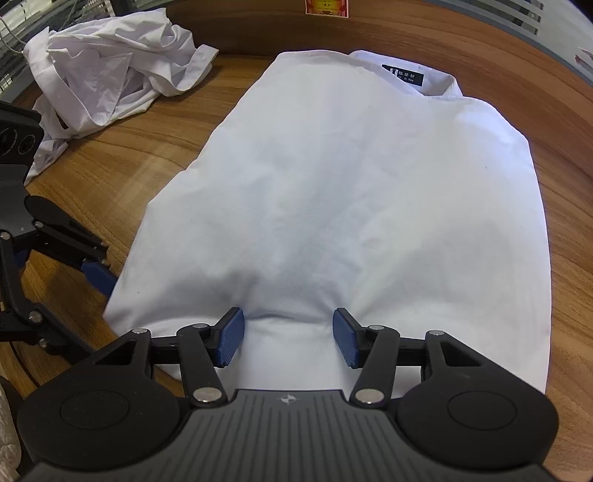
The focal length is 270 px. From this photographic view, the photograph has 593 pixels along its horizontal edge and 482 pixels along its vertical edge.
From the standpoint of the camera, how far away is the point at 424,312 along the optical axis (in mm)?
133

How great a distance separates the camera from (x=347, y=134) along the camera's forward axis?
193 mm

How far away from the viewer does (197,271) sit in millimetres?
154

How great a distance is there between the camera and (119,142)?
0.326 metres

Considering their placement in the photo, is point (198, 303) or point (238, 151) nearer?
point (198, 303)

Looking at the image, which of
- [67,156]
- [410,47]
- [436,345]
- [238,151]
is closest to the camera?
[436,345]

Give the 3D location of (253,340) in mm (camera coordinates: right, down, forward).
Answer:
(-16, 49, 143)

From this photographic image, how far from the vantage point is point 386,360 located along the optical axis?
70 mm

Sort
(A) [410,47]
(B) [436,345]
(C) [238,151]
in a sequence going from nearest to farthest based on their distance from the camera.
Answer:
1. (B) [436,345]
2. (C) [238,151]
3. (A) [410,47]

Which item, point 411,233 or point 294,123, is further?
point 294,123

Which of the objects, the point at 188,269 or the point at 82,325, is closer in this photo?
the point at 188,269

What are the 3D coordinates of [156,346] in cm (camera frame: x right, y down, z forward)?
(-4.1, 3.2, 8.0)

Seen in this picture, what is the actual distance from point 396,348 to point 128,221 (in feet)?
0.889

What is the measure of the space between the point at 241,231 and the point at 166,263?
0.162 ft

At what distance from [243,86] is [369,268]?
0.320 meters

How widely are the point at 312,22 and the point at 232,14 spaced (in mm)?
144

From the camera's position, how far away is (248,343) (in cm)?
14.2

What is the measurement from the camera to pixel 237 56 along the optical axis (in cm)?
39.8

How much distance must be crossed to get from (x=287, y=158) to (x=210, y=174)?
0.054 metres

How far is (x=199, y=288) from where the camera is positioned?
0.152 metres

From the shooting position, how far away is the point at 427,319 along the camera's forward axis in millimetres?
131

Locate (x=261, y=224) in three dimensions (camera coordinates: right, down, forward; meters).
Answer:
(-0.013, -0.014, 0.165)

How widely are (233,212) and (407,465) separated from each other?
156 millimetres
